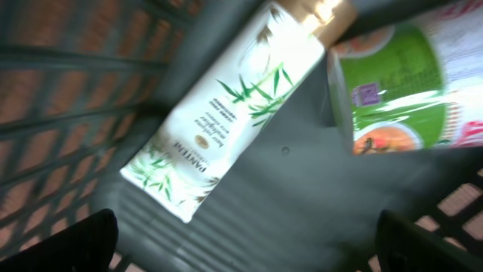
- Can you estimate how wide the white packet actually is? (in inches) Tell me briefly.
- Probably around 2.1 in.
- How far into the scene is the white packet, counting from the camera? (in inches) Tell me briefly.
- It's about 6.7 in away.
